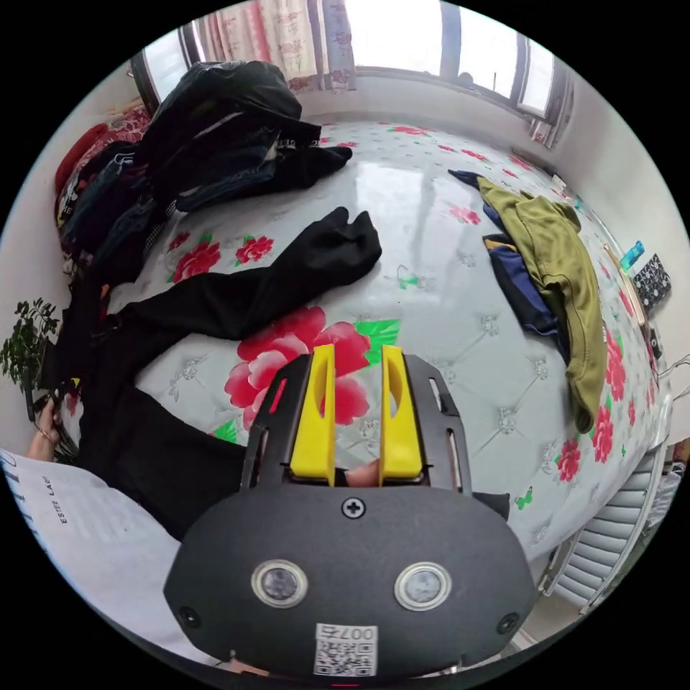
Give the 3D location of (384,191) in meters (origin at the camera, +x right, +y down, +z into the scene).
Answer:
(0.093, -0.383, 0.391)

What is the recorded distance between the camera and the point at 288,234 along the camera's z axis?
0.353m

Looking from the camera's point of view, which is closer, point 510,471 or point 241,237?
point 510,471

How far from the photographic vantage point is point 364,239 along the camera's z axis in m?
0.302

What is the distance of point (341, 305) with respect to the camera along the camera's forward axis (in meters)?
0.287

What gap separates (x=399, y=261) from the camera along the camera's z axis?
0.310m

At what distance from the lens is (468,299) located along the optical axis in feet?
0.920

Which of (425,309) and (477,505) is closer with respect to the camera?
(477,505)

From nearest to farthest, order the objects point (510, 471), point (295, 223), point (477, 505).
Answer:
point (477, 505) < point (510, 471) < point (295, 223)

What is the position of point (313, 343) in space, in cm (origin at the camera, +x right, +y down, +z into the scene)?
(-4.4, -1.0, 27.0)

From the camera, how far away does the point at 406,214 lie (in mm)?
356

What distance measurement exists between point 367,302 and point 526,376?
0.895 ft

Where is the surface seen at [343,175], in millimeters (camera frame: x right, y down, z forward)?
(-6, -485, 432)

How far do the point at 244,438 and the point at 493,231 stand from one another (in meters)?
0.625

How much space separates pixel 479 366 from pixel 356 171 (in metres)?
0.587

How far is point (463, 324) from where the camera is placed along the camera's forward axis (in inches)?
10.49

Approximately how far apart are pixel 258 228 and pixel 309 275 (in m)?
0.241

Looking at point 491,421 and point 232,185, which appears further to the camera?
point 232,185

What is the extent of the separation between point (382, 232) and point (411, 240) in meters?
0.057

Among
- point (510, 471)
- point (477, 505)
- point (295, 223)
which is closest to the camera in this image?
point (477, 505)

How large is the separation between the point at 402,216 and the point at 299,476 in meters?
0.454

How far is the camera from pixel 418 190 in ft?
1.286

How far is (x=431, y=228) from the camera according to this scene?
0.339 meters
